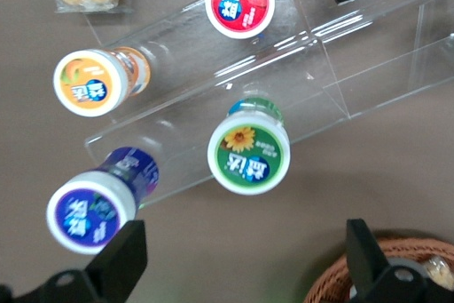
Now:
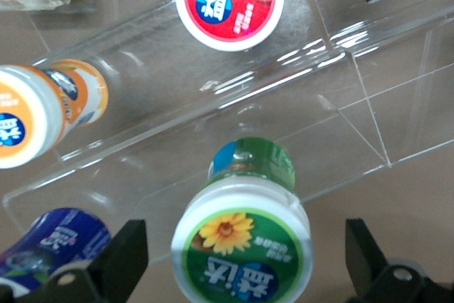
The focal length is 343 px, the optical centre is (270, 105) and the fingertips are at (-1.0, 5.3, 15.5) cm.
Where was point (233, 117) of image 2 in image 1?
[242, 84]
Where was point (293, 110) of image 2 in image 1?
[282, 80]
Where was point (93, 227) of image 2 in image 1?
[147, 158]
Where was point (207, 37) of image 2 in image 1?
[225, 29]
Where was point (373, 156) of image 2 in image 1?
[338, 111]
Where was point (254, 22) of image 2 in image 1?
[255, 19]
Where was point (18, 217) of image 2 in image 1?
[95, 155]
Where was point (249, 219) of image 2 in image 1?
[253, 131]
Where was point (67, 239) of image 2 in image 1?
[133, 162]
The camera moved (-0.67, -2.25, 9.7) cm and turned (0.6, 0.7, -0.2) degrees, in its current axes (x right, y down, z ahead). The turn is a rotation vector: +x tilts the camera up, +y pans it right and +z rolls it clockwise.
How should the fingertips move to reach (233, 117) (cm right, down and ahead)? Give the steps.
In image 1: (242, 84)
Lens distortion: small
Without the rotation = (242, 84) rotated by (-0.6, -0.7, 0.2) degrees = (238, 87)
Disparity in y = 87 - 117 = -30 px
Pixels from centre = 87 - 105 = -18 px
Depth = (focal length * move down - pixels from centre * move ahead) / disparity = (343 * (-2.25) - (-18) * 9.7) / (-30) = (-771.75 - (-174.6)) / (-30) = -597.15 / (-30) = 19.9 cm
Right of the camera = (x - centre x) * depth / focal length = (233 - 270) * 19.9 / 343 = -2.1 cm
Down from the camera = (y - centre y) * depth / focal length = (117 - 105) * 19.9 / 343 = 0.7 cm
From the fingertips = (right, down, depth) - fingertips = (-2.1, 0.7, 19.9) - (-1.0, 5.3, 15.5) = (-1.1, -4.6, 4.4) cm
Would closing now pinch that exact spot? no
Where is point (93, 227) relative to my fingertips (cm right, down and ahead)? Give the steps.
In image 1: (147, 158)
Lens distortion: small
Without the rotation = (147, 158) rotated by (-0.6, -0.7, 0.2) degrees = (142, 161)
Disparity in y = 161 - 227 = -66 px
Pixels from centre = 161 - 105 = 56 px
Depth = (focal length * move down - pixels from centre * move ahead) / disparity = (343 * (-2.25) - 56 * 9.7) / (-66) = (-771.75 - 543.2) / (-66) = -1314.95 / (-66) = 19.9 cm
Right of the camera ≈ -10.4 cm
Down from the camera ≈ 7.2 cm
From the fingertips = (right, down, depth) - fingertips = (-10.4, 7.2, 19.9) - (-1.0, 5.3, 15.5) = (-9.4, 1.9, 4.4) cm
Would closing now pinch that exact spot? no
